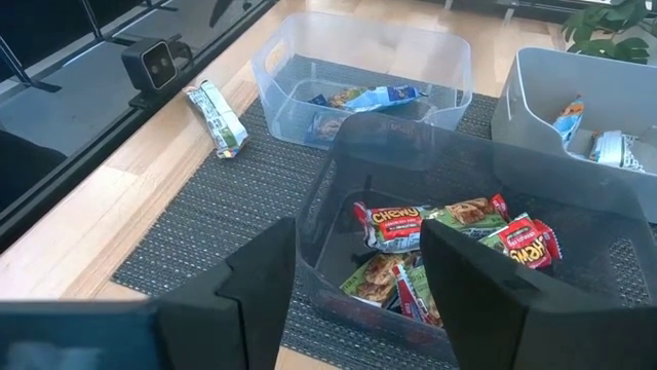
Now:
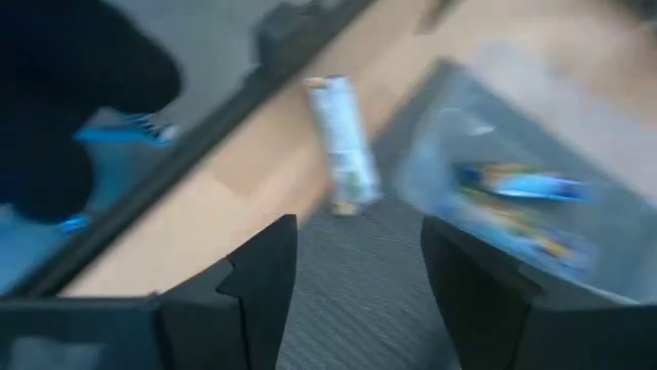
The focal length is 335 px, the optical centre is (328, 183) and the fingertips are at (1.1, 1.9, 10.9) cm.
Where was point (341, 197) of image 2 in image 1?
[222, 148]
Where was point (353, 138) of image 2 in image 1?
[223, 108]
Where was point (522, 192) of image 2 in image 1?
[368, 107]
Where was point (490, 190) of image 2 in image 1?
[341, 111]
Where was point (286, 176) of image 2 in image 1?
[175, 150]
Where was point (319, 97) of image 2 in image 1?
[192, 94]
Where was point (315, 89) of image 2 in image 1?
[190, 92]
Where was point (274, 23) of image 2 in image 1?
[135, 49]
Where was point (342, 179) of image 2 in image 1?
[219, 135]
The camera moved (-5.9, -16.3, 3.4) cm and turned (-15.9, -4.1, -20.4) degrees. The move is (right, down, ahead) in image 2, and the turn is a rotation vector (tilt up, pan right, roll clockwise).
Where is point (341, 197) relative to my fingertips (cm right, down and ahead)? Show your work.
In image 1: (222, 148)
Lens distortion: small
With the camera's turn undone = (222, 148) rotated by (15.9, 4.1, 20.4) degrees = (277, 18)
Shift in y = 18 - 197 = -179 px
Pixels from centre = 18 - 183 = -165 px
Depth = (focal length * move down - pixels from centre * move ahead) / shift = (335 * (-16.3) - (-165) * 3.4) / (-179) = (-5460.5 - (-561)) / (-179) = -4899.5 / (-179) = 27.4 cm
Right of the camera = (x - centre x) * depth / focal length = (341 - 328) * 27.4 / 335 = 1.1 cm
Down from the camera = (y - centre y) * depth / focal length = (197 - 183) * 27.4 / 335 = 1.1 cm
Offset = (right, down, depth) - fingertips = (1.1, 1.1, 27.4) - (1.1, 1.9, 10.9) = (0.0, -0.8, 16.5) cm
Is that point where the fingertips would close? no
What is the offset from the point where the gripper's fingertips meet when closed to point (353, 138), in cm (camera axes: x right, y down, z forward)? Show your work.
In image 1: (223, 108)
Lens distortion: small
With the camera's turn undone = (223, 108) rotated by (15.9, 4.1, 20.4) degrees = (291, -28)
Shift in y = -28 - 138 = -166 px
Pixels from centre = -28 - 183 = -211 px
Depth = (focal length * move down - pixels from centre * move ahead) / shift = (335 * (-16.3) - (-211) * 3.4) / (-166) = (-5460.5 - (-717.4)) / (-166) = -4743.1 / (-166) = 28.6 cm
Right of the camera = (x - centre x) * depth / focal length = (353 - 328) * 28.6 / 335 = 2.1 cm
Down from the camera = (y - centre y) * depth / focal length = (138 - 183) * 28.6 / 335 = -3.8 cm
Offset = (right, down, depth) - fingertips = (2.1, -3.8, 28.6) - (1.1, 1.9, 10.9) = (1.0, -5.7, 17.7) cm
Is that point where the fingertips would close? no
